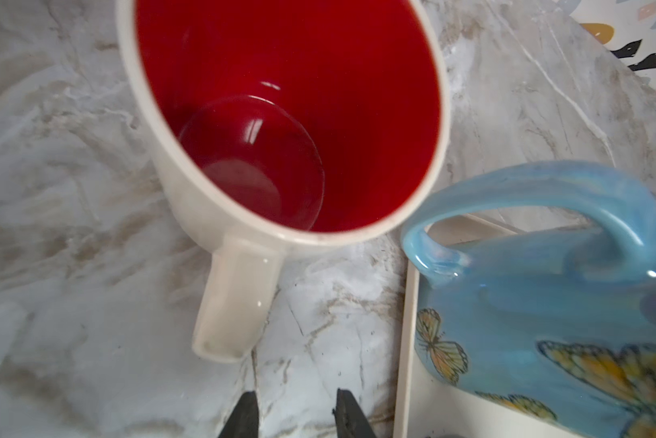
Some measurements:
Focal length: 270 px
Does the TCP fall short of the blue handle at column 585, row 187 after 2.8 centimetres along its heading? No.
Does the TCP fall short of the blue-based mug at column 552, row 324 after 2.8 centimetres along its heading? No.
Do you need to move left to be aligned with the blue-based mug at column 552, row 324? No.
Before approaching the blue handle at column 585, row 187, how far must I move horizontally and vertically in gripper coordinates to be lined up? Right: 0.082 metres; up: 0.068 metres.
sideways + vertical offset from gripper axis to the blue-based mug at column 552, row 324 Right: 0.090 metres; up: 0.023 metres.
